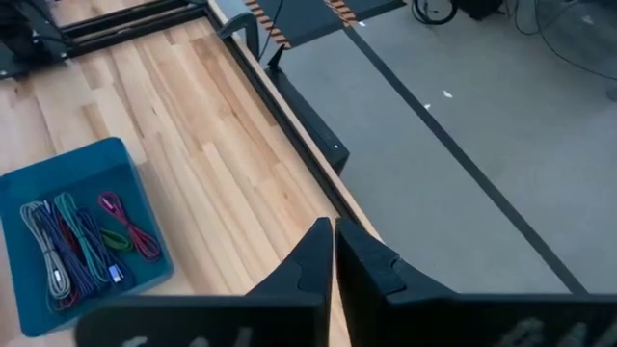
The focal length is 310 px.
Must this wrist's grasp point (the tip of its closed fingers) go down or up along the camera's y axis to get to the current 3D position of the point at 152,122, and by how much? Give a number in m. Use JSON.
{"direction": "up", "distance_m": 0.121}

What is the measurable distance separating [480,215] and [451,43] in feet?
4.09

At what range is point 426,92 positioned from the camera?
192.6 centimetres

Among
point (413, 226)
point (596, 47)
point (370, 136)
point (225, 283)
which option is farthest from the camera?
point (596, 47)

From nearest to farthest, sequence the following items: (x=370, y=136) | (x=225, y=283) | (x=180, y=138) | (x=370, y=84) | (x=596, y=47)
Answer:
(x=225, y=283), (x=180, y=138), (x=370, y=136), (x=370, y=84), (x=596, y=47)

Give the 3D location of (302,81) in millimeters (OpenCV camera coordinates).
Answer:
(-19, -550, 1844)

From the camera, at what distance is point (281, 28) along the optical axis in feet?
6.62

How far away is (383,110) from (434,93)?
1.248 feet

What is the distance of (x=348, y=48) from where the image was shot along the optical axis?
2.01 m

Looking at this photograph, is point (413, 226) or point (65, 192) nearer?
point (65, 192)

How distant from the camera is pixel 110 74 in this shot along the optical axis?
25.90 inches

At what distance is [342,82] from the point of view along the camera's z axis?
1876mm

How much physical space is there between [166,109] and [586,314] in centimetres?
69.3

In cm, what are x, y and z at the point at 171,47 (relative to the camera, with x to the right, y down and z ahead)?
(-30.4, -28.8, 70.6)

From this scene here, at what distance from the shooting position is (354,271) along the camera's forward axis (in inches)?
3.15

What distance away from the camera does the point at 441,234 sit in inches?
60.17

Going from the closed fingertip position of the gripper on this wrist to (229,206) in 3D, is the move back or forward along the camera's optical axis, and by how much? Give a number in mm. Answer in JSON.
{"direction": "forward", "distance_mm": 453}

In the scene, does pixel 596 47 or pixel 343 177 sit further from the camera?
pixel 596 47

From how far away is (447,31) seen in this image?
2201mm

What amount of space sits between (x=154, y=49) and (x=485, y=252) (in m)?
1.60

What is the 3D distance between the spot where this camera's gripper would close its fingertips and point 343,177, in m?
1.50

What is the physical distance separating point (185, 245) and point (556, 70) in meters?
2.67

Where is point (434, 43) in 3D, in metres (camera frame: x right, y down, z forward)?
(0.881, -0.896, 2.130)

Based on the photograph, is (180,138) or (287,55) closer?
(180,138)

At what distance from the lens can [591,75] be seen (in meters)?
2.16

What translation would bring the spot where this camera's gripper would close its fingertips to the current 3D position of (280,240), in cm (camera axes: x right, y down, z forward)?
(-5.5, 9.6, 43.7)

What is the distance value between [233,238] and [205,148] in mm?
187
